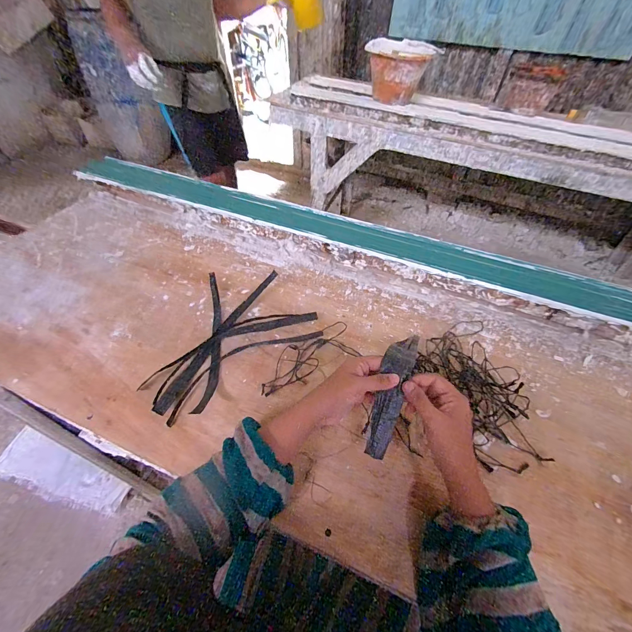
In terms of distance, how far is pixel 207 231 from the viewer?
2.392ft

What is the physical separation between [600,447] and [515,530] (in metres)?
0.245

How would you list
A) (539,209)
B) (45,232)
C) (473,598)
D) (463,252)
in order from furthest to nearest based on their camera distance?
1. (539,209)
2. (45,232)
3. (463,252)
4. (473,598)

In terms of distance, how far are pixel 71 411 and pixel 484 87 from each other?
2.387 m

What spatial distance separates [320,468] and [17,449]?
4.507ft

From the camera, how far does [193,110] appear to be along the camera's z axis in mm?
1317

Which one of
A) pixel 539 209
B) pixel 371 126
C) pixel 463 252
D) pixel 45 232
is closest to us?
pixel 463 252

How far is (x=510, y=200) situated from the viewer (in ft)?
7.026

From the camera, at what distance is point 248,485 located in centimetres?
33.6

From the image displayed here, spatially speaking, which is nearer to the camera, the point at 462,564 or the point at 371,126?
the point at 462,564

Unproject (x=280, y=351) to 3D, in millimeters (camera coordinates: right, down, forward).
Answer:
(-59, 59, 520)

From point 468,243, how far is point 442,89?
3.221 feet

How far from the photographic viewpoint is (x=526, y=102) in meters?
1.318

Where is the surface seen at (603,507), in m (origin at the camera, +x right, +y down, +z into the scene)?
(0.360, 0.241, 0.388)

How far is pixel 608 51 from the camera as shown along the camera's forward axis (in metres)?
1.513

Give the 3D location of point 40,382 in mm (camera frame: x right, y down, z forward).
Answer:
(-415, 101, 468)

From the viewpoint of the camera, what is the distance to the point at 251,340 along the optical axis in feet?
1.743

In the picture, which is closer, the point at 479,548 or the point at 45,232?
the point at 479,548

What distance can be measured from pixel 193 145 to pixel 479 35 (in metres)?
1.633

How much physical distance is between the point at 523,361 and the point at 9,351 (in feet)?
2.772

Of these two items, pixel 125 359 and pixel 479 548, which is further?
pixel 125 359

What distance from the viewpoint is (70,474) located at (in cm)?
110.8

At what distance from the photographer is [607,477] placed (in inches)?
16.22
